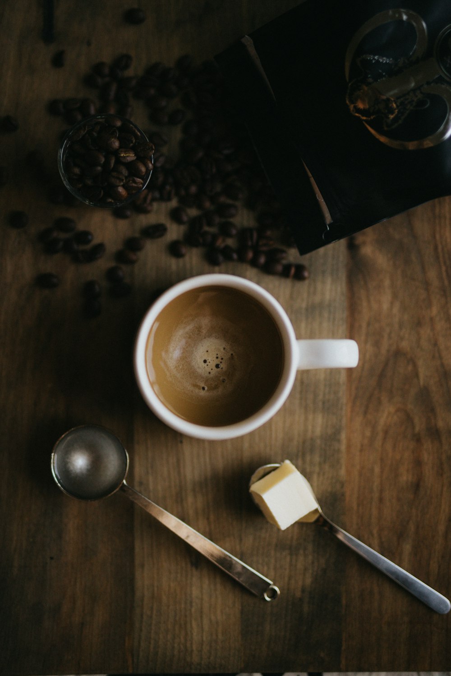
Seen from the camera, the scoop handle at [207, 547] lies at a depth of 0.426 m.
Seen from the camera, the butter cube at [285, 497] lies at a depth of 0.416 m.
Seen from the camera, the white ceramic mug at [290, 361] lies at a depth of 0.386 m.
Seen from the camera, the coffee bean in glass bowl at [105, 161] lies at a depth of 0.409 m.
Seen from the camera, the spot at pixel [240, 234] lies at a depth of 0.442 m.
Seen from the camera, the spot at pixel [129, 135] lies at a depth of 0.411 m.
